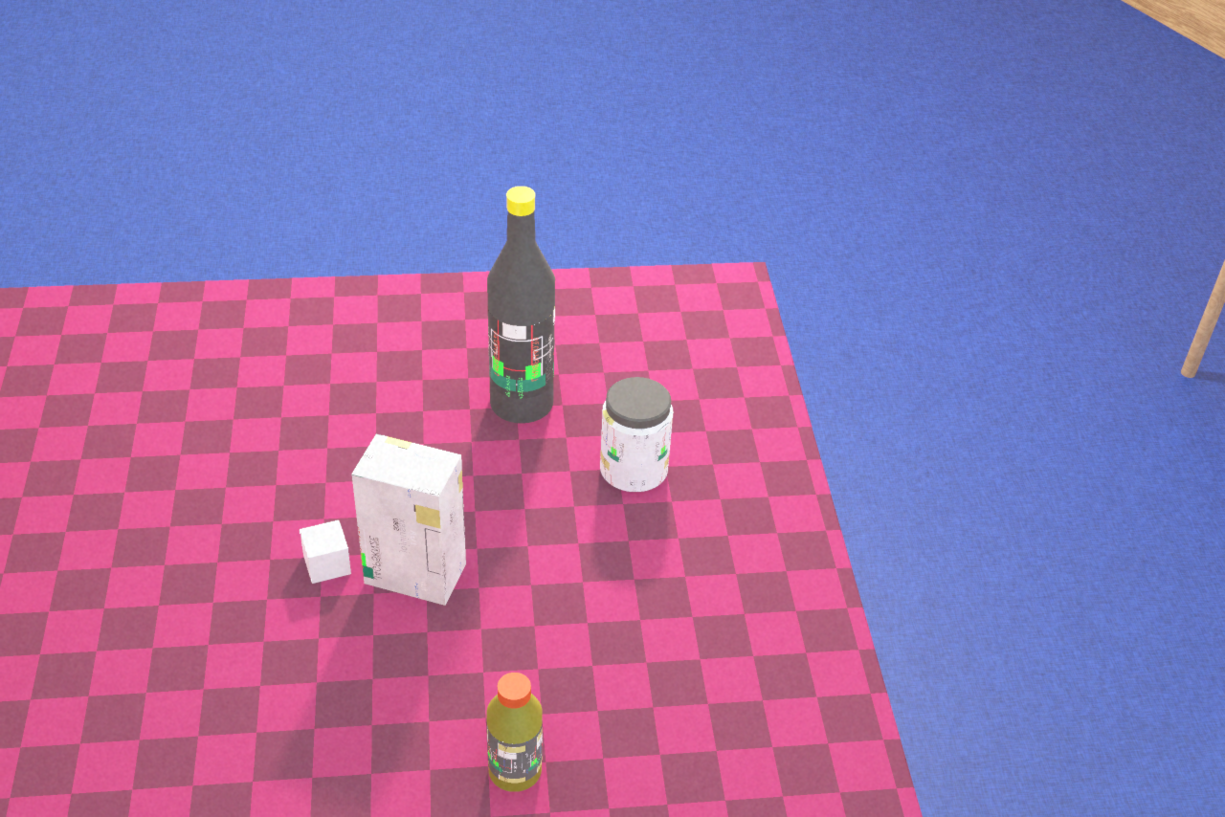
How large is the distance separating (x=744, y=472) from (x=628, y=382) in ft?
0.59

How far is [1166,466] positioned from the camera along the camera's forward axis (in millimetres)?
2836

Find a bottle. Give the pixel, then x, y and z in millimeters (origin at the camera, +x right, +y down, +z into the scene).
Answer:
(521, 319), at (-101, -99, 1690)

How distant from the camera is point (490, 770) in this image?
1437 mm

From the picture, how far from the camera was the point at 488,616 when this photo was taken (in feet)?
5.21

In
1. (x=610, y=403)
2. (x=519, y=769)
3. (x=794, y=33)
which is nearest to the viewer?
(x=519, y=769)

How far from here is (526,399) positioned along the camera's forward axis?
1.77 m

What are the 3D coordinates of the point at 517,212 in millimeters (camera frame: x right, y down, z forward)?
(-101, -208, 1620)

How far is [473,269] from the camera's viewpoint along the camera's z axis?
318.6cm

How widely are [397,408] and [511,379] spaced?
0.15 m

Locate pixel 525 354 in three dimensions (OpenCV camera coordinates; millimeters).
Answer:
(-98, -61, 1727)

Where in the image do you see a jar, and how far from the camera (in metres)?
(635, 434), 1.657 metres

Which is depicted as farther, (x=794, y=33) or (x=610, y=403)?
(x=794, y=33)

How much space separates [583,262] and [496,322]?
152.4 cm

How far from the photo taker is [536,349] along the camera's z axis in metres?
1.73

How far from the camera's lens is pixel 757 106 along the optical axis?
3686 millimetres

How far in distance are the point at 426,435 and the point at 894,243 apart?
5.842 feet

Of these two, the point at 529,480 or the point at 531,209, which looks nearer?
the point at 531,209

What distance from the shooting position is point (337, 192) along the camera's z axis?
336.5 cm
